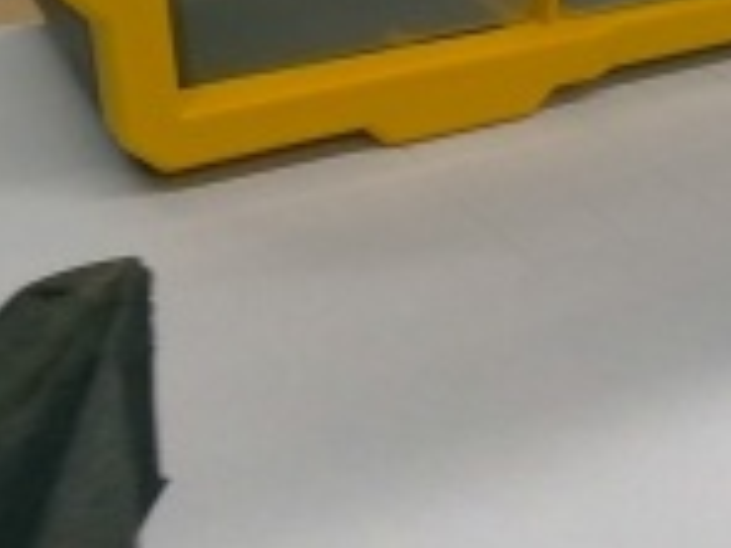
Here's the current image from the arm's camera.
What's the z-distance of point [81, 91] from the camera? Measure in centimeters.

Looks like 35.6 centimeters.

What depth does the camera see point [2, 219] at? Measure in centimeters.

Its depth is about 28.7 centimeters.

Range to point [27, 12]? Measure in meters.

0.431 meters from the camera.

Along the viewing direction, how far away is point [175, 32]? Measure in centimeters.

Looks like 28.3 centimeters.

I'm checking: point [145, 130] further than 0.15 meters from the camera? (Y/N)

Y.

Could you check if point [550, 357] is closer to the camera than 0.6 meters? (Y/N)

Y.

